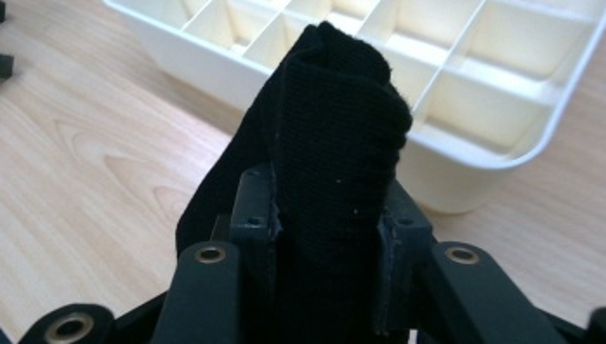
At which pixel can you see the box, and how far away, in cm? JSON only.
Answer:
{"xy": [401, 40], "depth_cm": 29.2}

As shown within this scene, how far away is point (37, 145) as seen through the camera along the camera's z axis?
30.2cm

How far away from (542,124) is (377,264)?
0.456ft

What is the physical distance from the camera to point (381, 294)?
0.081m

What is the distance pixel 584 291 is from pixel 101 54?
40.2cm

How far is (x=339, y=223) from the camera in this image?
3.13 inches

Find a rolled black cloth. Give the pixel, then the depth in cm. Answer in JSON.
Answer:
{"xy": [332, 145], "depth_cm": 7.8}

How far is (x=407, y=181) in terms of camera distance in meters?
0.213

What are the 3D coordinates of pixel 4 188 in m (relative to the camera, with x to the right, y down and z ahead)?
(-0.239, 0.013, 0.286)

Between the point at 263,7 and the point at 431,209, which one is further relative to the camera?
the point at 263,7

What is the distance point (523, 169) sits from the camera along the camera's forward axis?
236 millimetres

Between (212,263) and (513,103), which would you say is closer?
(212,263)

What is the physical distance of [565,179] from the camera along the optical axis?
23.0 centimetres

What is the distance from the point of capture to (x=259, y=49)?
258 millimetres

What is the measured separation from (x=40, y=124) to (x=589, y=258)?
1.325 feet

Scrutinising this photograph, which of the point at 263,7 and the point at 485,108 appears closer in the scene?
the point at 485,108

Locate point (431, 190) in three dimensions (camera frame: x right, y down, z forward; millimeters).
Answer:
(69, 10, 206)

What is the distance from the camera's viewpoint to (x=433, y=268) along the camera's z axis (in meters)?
0.072

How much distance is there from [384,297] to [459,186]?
0.123 m
